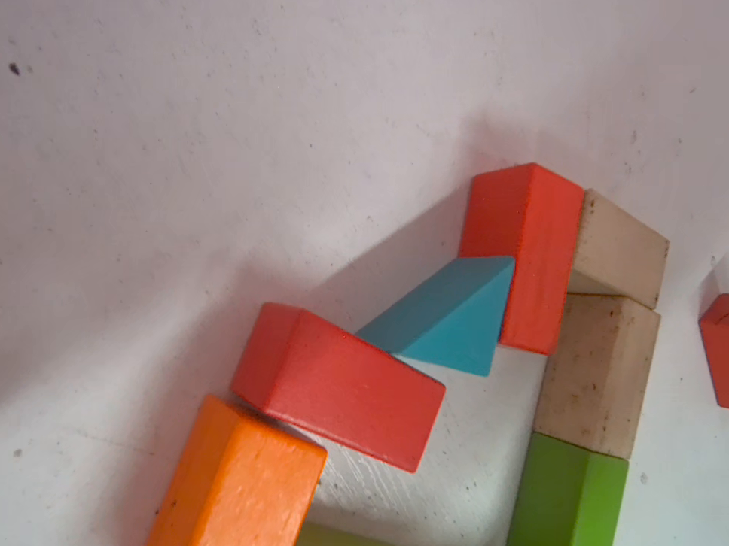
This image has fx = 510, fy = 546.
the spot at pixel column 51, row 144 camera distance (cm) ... 13
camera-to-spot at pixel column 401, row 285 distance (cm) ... 19
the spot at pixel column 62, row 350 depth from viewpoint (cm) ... 13
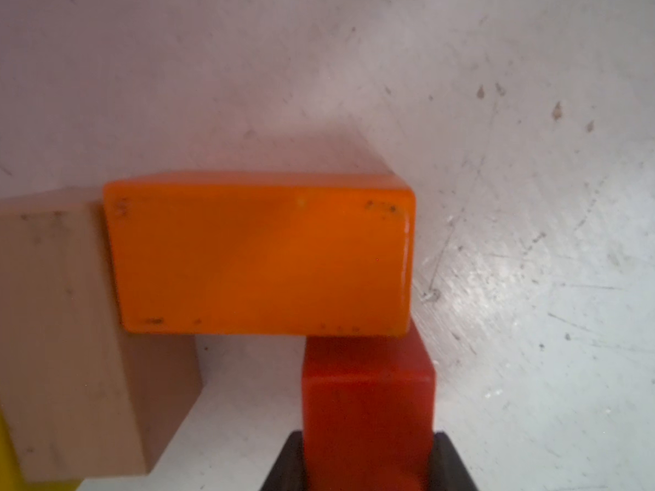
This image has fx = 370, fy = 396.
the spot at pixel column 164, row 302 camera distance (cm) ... 8
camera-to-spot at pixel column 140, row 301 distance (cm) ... 8
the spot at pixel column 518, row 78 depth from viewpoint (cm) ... 9
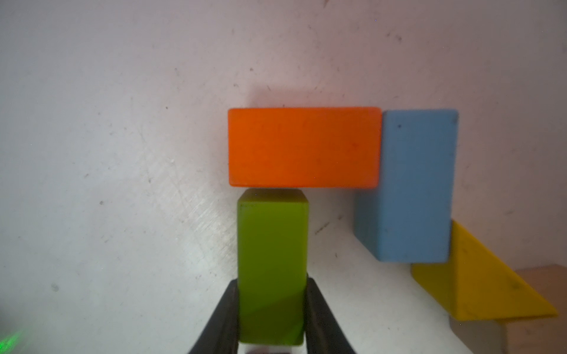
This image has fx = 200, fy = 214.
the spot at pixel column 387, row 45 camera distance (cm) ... 10
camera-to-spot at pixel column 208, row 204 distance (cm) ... 11
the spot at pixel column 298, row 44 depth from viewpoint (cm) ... 10
